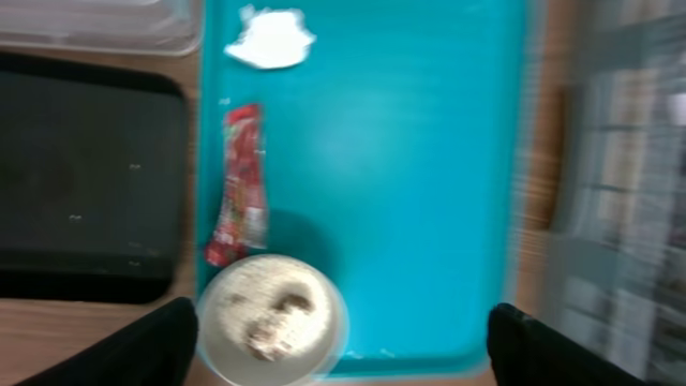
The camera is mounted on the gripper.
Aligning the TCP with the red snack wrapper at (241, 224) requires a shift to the left.
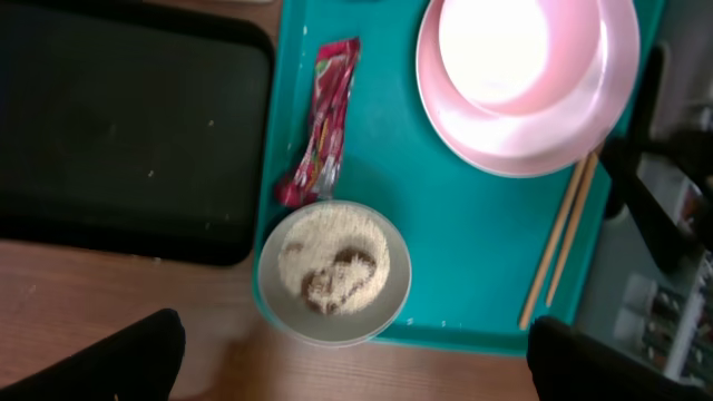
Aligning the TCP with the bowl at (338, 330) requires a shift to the left.
